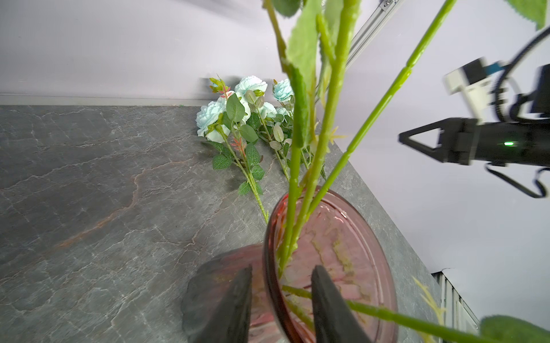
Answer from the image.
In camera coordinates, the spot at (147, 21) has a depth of 30.9 cm.
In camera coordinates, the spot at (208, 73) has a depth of 45.7 cm.
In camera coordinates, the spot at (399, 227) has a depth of 65.1 cm.
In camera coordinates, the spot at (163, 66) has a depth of 37.7 cm.
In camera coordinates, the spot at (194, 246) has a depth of 27.4 cm.
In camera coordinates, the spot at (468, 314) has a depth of 58.4 cm.
